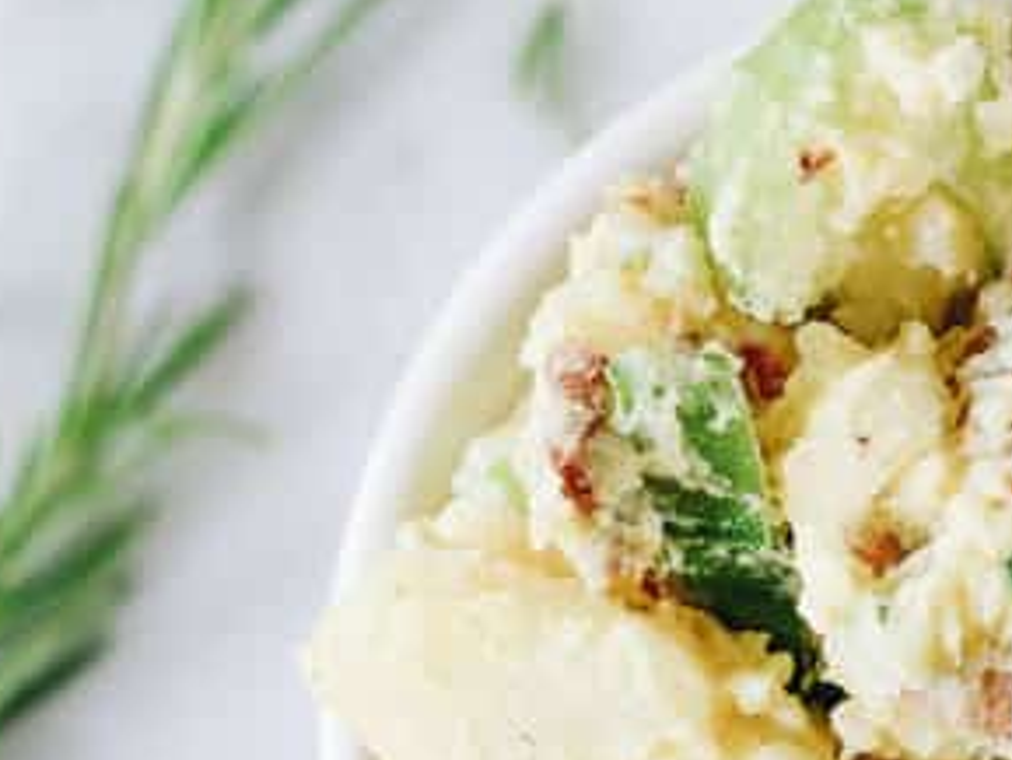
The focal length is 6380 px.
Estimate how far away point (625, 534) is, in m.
0.38
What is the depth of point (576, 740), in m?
0.38
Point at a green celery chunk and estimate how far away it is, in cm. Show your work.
Location: (852, 145)
Edges: (719, 271), (992, 12)
Apparent span = sqrt((992 - 719)^2 + (271 - 12)^2) = 376 px
Physical span: about 2.2 cm
Depth = focal length * physical span / apparent span = 6380 * 2.2 / 376 = 37.3 cm
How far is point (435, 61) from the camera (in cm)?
44.7
